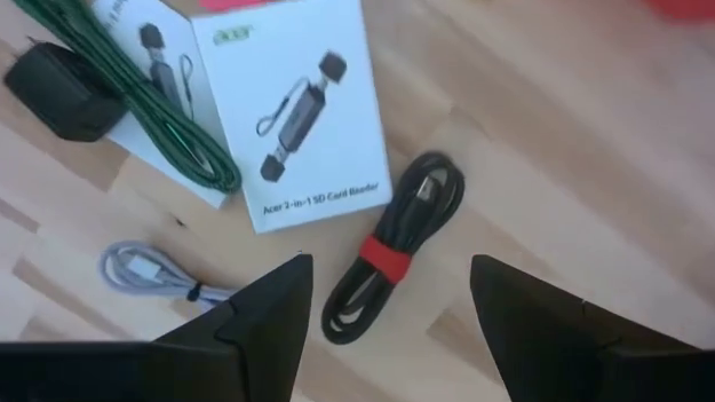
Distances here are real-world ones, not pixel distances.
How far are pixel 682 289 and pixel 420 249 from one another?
178mm

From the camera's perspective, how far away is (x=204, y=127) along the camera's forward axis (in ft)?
0.703

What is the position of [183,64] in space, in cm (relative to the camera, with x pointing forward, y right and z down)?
(20.8, -9.7, -7.6)

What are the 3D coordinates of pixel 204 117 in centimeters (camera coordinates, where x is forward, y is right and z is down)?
(21.3, -8.8, -4.8)

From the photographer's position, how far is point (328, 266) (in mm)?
246

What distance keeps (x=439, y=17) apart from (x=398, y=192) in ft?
0.345

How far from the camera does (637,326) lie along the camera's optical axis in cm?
6.5

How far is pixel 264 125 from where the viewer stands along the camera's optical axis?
0.198 metres

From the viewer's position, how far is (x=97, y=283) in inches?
9.89

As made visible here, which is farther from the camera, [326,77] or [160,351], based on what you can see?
[326,77]

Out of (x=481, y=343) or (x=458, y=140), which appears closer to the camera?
(x=458, y=140)

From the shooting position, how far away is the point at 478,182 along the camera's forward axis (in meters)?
0.235

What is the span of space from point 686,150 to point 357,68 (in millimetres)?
211

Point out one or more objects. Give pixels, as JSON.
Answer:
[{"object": "small silver cable", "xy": [151, 276]}, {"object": "red band", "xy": [394, 254]}, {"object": "green braided cable", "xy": [140, 99]}]

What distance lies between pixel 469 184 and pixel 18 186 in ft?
0.953

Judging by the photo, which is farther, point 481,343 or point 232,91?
point 481,343

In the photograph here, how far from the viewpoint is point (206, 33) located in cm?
18.4

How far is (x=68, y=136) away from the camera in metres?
0.190
